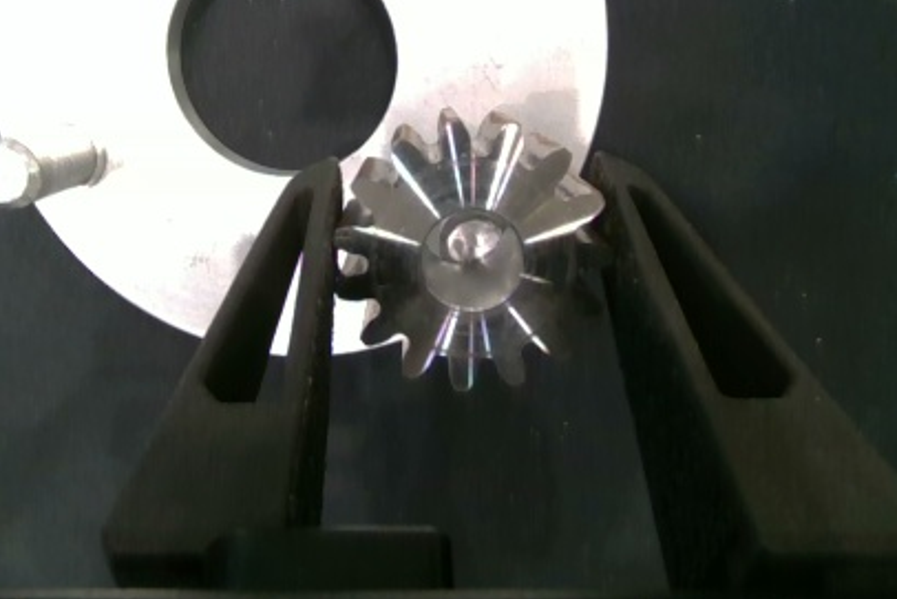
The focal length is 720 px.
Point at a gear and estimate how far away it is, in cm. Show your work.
Pixel: (471, 211)
Opposite edges: (438, 355), (505, 115)
Size in the image = sqrt((505 - 438)^2 + (355 - 115)^2) = 249 px
Real size ≈ 3.9 cm
Distance = focal length * real size / size in the image = 720 * 3.9 / 249 = 11.3 cm
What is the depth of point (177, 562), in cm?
6.5
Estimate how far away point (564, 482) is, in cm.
17.9
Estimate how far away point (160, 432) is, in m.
0.074
